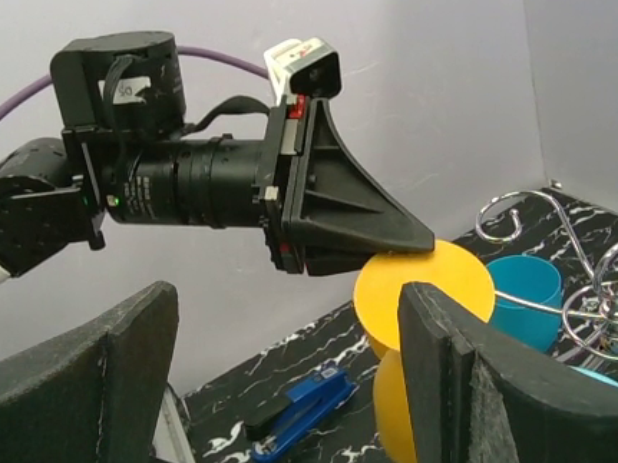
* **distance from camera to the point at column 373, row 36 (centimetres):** 78
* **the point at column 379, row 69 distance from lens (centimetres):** 80
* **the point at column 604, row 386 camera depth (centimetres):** 8
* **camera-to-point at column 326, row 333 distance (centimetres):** 84
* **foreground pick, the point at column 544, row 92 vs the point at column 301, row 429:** point at column 301, row 429
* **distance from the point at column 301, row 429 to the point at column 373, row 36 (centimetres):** 53
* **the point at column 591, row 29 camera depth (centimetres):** 78
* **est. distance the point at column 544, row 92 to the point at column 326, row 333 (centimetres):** 53
